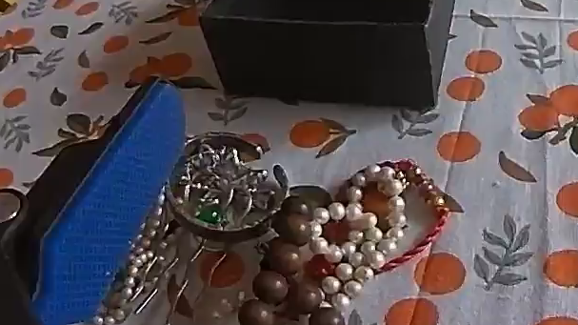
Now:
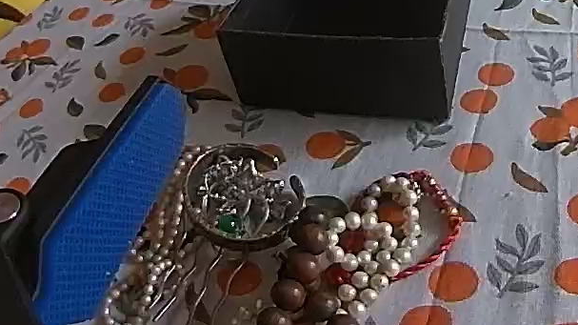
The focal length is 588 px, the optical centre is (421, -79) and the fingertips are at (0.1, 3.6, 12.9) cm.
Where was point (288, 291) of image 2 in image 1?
[271, 284]
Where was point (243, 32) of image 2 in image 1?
[226, 19]
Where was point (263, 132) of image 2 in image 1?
[246, 121]
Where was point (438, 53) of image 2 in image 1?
[424, 40]
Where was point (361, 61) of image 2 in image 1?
[345, 45]
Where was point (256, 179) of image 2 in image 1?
[239, 169]
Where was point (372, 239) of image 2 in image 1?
[357, 230]
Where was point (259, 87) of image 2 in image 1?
[242, 74]
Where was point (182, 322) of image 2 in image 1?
[163, 315]
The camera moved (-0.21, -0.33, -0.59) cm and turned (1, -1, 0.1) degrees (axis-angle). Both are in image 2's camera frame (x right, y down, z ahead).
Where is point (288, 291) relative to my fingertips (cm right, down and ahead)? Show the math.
Same point in image 1: (271, 284)
Lens distortion: too large to triangulate
Depth: about 19.1 cm
Right of the camera: about -5.2 cm
Down from the camera: about 14.4 cm
Offset = (right, down, depth) - fingertips = (-5.2, 14.4, 19.1) - (0.1, 3.6, 12.9) = (-5.3, 10.8, 6.2) cm
Between the fingers? no
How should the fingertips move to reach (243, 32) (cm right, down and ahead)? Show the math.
Same point in image 1: (226, 19)
Lens distortion: small
Without the rotation = (226, 19) rotated by (-1, 1, -0.1) degrees = (237, 29)
Shift in x = 237 - 243 = -6 px, too small to triangulate
Depth: about 30.0 cm
Right of the camera: about -9.5 cm
Down from the camera: about 6.0 cm
Offset = (right, down, depth) - fingertips = (-9.5, 6.0, 30.0) - (0.1, 3.6, 12.9) = (-9.6, 2.4, 17.1) cm
Between the fingers? no
